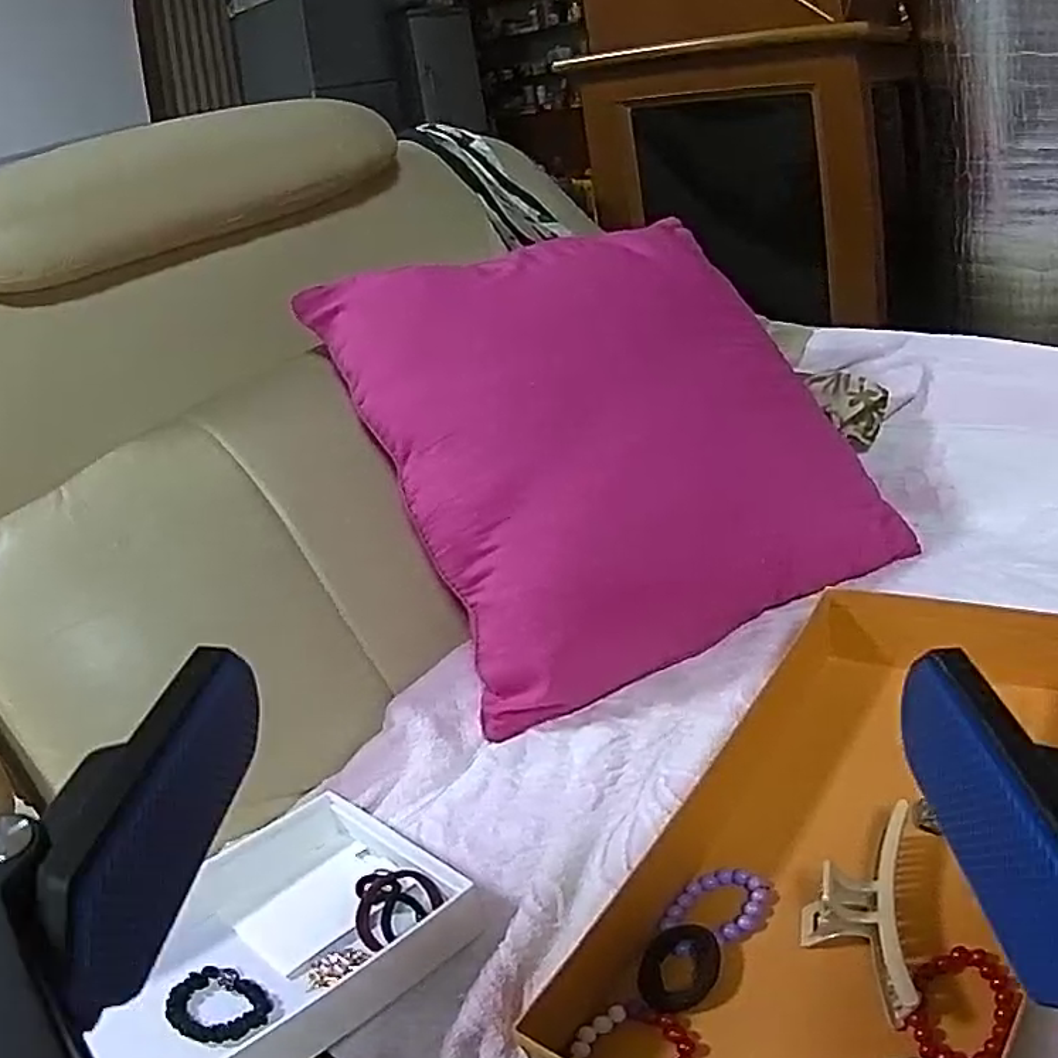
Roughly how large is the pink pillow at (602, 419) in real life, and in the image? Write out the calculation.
Physical size ≈ 34.8 cm
Endpoints: (525, 248), (705, 647)
Size in the image = √((705 − 525)² + (647 − 248)²) = 438 px
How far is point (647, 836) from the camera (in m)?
0.47
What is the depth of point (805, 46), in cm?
99.0
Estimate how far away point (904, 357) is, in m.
0.89
